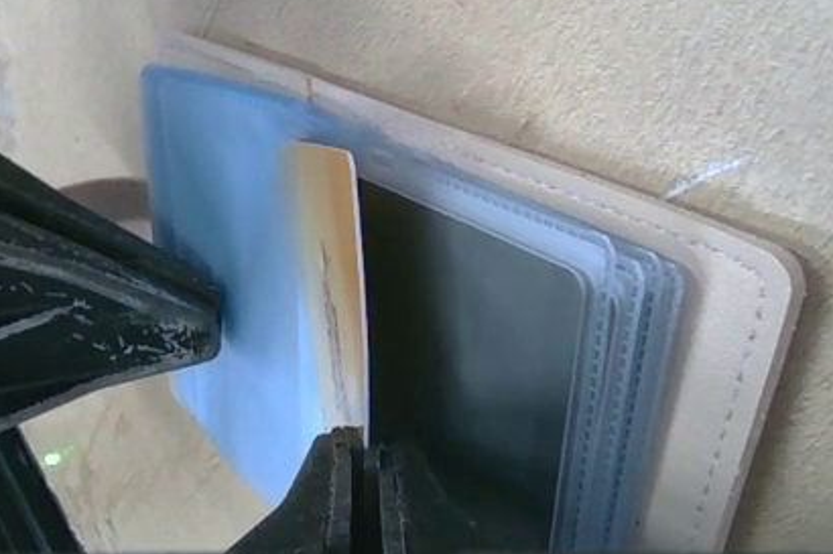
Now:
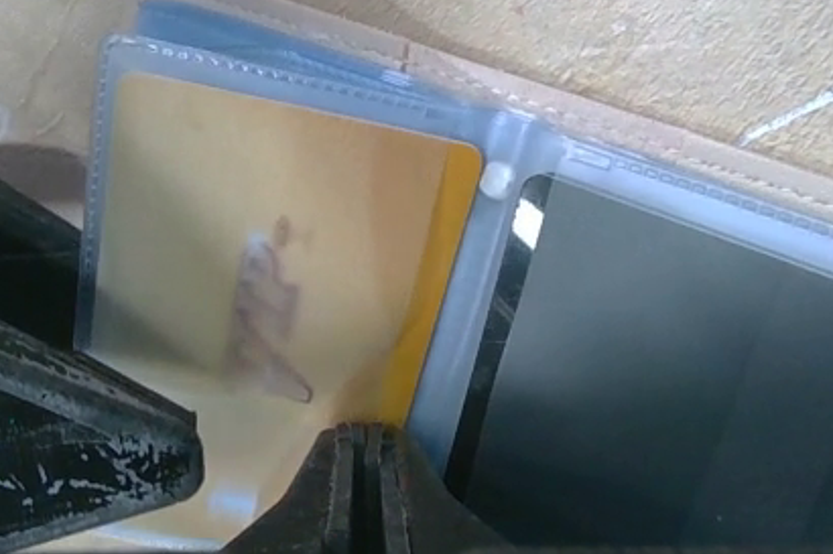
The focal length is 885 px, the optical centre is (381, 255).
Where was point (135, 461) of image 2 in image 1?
moved
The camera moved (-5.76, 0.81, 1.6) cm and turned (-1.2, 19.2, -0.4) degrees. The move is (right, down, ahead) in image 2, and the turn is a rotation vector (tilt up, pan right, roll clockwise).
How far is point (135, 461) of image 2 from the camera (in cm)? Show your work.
In image 1: it moved, so can't triangulate
Depth by eye: about 11.9 cm
